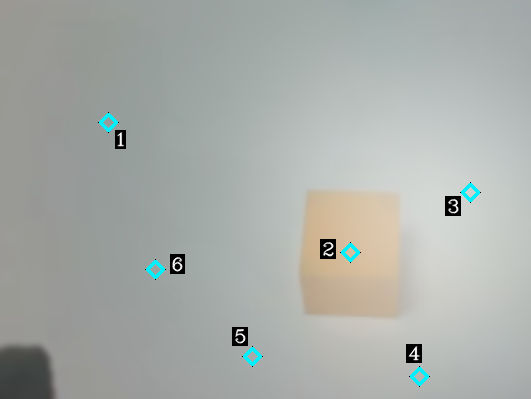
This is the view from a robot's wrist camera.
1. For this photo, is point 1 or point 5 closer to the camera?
Point 5.
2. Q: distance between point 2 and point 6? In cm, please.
9.7 centimeters.
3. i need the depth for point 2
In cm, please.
35.7 centimeters.
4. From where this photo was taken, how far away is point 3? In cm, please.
41.3 centimeters.
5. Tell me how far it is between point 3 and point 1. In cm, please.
18.4 centimeters.
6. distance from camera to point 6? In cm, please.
40.5 centimeters.
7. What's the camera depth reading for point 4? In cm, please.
36.6 centimeters.
